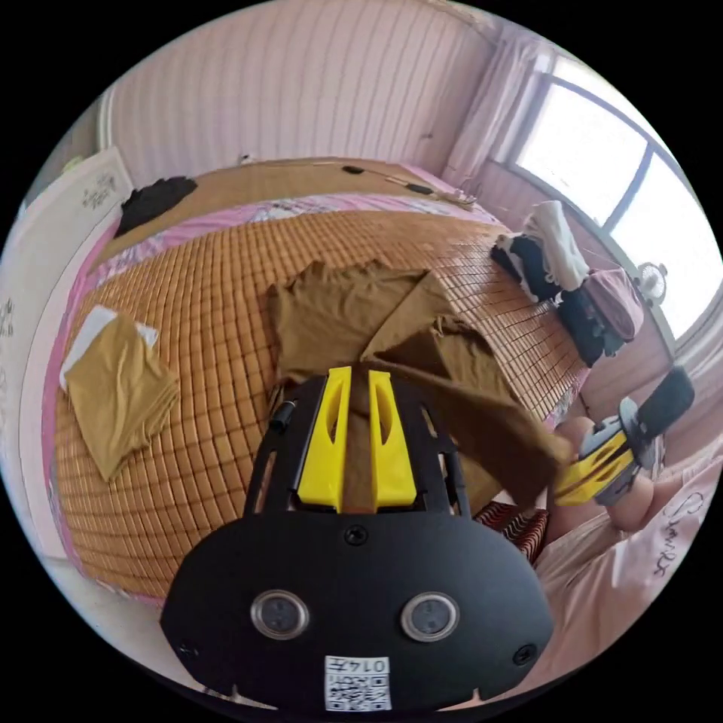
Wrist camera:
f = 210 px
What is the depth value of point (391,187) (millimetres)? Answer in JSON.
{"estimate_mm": 837}
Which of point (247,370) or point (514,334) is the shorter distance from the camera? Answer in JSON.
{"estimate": "point (247,370)"}
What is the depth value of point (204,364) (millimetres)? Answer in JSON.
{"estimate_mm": 294}
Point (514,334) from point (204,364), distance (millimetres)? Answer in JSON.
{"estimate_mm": 691}
